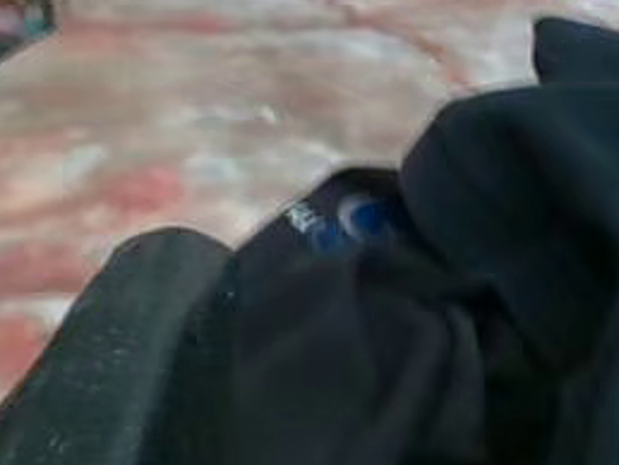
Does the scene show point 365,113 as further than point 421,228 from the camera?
Yes

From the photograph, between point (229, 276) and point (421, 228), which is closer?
point (229, 276)

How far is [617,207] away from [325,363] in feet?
0.30

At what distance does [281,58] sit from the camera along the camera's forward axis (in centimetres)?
62.2

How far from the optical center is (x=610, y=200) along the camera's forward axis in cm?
26.5

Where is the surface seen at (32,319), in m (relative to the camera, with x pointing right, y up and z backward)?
(-0.098, -0.031, -0.354)

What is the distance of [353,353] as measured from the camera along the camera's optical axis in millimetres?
249

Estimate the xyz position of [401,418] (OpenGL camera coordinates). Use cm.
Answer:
(2.1, -4.2, -22.5)

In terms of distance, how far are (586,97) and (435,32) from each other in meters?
0.38

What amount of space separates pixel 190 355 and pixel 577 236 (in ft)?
0.69

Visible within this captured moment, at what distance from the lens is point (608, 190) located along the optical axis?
0.27 m

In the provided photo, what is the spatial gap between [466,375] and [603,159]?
8.3 cm

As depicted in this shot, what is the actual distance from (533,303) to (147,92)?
35.1 cm

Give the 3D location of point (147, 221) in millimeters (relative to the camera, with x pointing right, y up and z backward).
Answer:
(-68, 5, -419)

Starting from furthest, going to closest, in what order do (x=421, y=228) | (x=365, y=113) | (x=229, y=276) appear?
(x=365, y=113), (x=421, y=228), (x=229, y=276)

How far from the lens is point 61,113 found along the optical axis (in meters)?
0.54

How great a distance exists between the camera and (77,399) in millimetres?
70

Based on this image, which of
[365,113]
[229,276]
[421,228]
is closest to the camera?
[229,276]

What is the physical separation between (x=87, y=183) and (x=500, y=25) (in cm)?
35.7

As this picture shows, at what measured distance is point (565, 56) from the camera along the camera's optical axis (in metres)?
0.33

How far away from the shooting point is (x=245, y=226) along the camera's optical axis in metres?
0.41

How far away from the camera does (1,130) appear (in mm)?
516
